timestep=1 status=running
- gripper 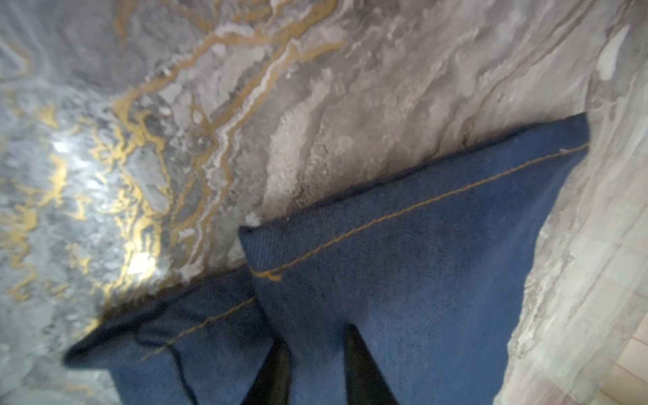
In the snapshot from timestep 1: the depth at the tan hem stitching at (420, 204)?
Somewhere near 92 millimeters.
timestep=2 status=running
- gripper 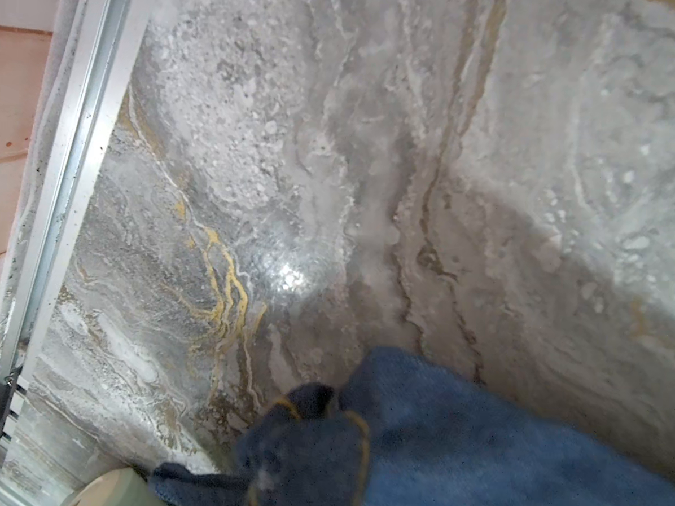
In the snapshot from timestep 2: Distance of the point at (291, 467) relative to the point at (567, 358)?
~98 millimeters
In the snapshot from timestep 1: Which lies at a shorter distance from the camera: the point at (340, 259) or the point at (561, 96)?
Going with the point at (340, 259).
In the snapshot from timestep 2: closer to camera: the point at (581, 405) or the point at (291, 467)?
The point at (291, 467), it seems.
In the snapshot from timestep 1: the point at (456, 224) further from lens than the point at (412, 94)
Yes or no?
yes
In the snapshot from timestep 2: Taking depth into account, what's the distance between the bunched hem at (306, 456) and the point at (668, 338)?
About 113 millimeters apart.
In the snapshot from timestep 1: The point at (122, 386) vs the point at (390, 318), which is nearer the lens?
It looks like the point at (122, 386) is nearer.
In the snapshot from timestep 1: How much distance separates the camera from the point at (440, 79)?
82 millimeters from the camera.
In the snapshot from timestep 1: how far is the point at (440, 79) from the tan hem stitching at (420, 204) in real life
I get 43 millimeters.
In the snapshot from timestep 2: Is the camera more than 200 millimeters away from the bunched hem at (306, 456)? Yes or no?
no
